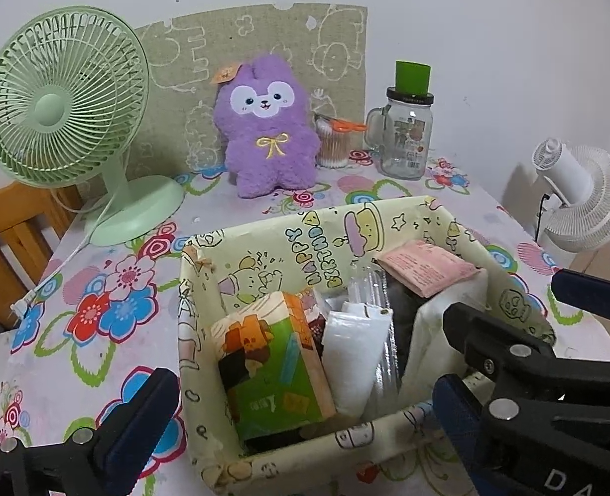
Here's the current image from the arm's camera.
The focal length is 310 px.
The range from the camera to the spot at pixel [463, 134] is 0.579 m.
The actual distance between the spot at pixel [287, 101] and the spot at pixel [493, 384] is close to 0.411 m.
The depth at the spot at pixel [493, 384] is 0.111 m.
The distance from the spot at pixel [299, 385] to the spot at pixel [128, 439] is 0.090 m.
The difference in camera distance, the spot at pixel [507, 58] minus the spot at pixel [237, 274], is 0.258 m.
The spot at pixel [128, 439] is at a depth of 0.063 m.
Looking at the spot at pixel [287, 101] and the spot at pixel [299, 385], the camera sits closer to the spot at pixel [299, 385].
